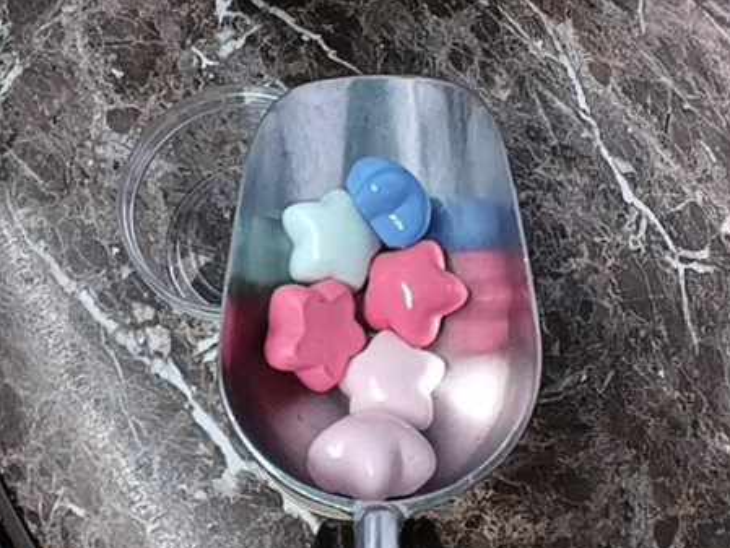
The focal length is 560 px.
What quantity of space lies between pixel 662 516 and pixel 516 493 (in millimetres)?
81

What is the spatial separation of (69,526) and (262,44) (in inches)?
9.64

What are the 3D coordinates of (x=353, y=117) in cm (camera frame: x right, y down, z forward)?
(-0.3, -3.9, 13.5)

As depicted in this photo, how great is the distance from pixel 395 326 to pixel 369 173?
3.5cm

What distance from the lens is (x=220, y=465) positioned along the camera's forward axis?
0.21 meters

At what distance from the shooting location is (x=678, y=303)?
25.3cm

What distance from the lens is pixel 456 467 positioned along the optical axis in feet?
0.31

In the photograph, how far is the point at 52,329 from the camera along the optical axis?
0.22m

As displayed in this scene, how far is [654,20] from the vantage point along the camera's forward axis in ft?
0.99

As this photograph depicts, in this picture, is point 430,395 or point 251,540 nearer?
point 430,395

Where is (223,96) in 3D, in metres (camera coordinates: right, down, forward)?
(-0.069, -0.085, 0.254)

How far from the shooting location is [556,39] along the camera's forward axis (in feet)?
0.94

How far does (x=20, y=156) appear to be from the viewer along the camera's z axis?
23.6 centimetres

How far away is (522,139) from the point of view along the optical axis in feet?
0.87

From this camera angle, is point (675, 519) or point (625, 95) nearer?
point (675, 519)

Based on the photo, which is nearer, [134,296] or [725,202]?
[134,296]

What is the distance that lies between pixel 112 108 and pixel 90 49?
0.143 ft

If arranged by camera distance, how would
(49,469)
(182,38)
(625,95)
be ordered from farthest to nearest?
(625,95) > (182,38) > (49,469)

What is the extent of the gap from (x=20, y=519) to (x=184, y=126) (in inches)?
7.72

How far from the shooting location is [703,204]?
27.0 centimetres

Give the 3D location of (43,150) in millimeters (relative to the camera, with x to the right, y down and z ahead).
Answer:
(-158, -60, 238)

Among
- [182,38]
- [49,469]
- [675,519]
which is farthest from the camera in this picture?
[182,38]

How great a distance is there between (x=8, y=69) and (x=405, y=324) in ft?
0.89
